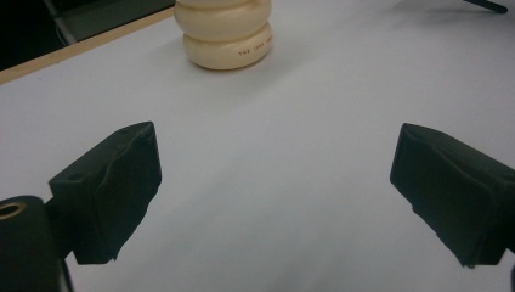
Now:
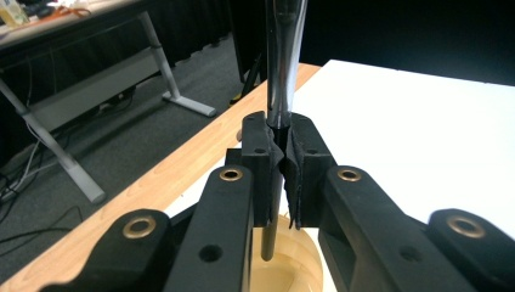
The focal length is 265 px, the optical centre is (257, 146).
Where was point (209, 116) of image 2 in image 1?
hidden
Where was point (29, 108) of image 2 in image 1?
[61, 13]
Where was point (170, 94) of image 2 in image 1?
hidden
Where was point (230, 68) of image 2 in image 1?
hidden
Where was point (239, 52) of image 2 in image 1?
out of view
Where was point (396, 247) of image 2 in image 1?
on the gripper
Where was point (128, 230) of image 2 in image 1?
on the gripper
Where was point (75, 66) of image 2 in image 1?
out of view
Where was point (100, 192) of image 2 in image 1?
hidden
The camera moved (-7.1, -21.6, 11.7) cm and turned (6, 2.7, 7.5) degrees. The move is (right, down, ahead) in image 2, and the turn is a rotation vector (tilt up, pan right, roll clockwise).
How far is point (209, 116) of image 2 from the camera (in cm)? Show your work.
Match in image 1: hidden, so can't triangulate
Estimated depth ≈ 162.6 cm
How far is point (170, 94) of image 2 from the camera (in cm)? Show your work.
Match in image 1: hidden, so can't triangulate
Estimated depth ≈ 178.0 cm
